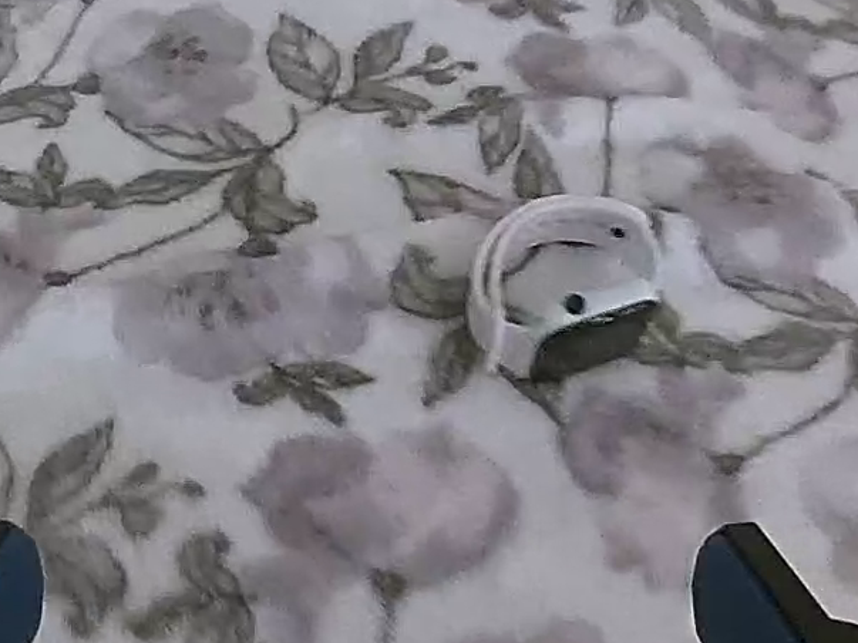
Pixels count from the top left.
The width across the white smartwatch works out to 5.2 cm.
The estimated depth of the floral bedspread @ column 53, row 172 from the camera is 28.6 cm.
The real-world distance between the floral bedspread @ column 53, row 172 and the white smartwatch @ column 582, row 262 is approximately 17.7 cm.
